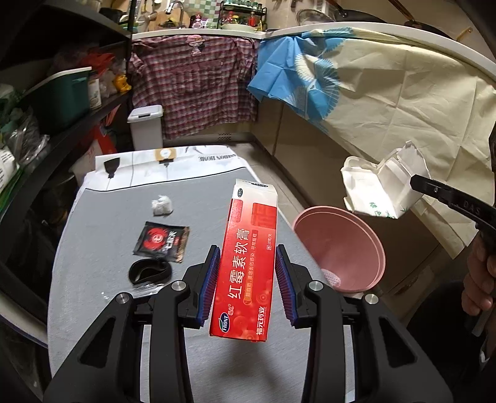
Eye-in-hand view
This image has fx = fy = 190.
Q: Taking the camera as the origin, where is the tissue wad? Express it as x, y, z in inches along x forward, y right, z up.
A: (13.3, -6.5, -0.3)
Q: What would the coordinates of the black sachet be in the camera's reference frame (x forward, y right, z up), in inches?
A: (11.5, -5.7, -2.7)
